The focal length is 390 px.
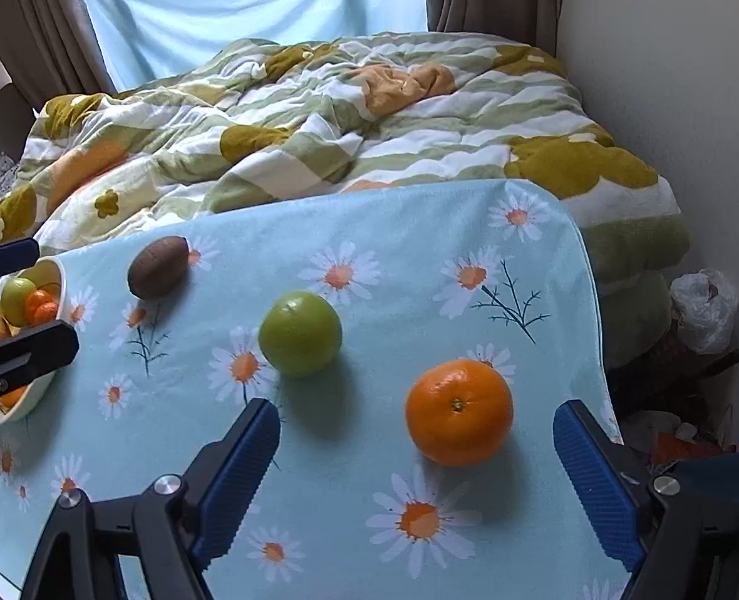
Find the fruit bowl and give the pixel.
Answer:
(34, 377)

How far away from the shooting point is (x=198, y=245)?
13.41 inches

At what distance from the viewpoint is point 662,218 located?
381 mm

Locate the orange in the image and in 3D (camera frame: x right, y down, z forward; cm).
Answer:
[459, 413], at (4.4, 5.6, 18.1)

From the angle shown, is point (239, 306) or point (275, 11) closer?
point (239, 306)

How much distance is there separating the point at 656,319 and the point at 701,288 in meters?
0.14

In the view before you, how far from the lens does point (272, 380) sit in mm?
255

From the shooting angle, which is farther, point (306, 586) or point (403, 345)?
point (403, 345)

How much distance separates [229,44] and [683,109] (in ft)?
4.51

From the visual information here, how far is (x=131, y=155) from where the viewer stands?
2.619ft

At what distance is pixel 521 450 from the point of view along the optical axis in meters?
0.20

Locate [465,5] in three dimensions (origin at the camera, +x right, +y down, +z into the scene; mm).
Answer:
(289, -1002, 989)

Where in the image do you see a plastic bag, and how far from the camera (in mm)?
[704,308], 484 mm

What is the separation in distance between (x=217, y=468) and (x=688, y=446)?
77.8 cm

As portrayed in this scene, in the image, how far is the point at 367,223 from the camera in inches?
12.64

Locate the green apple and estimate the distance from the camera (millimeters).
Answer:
(300,334), 220 millimeters

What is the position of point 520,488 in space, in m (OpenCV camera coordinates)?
(0.085, 0.111, 0.193)

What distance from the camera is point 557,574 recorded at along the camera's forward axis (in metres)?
0.16

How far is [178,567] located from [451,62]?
1.00 m

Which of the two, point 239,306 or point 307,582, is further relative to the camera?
point 239,306

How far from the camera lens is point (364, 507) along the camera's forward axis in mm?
202
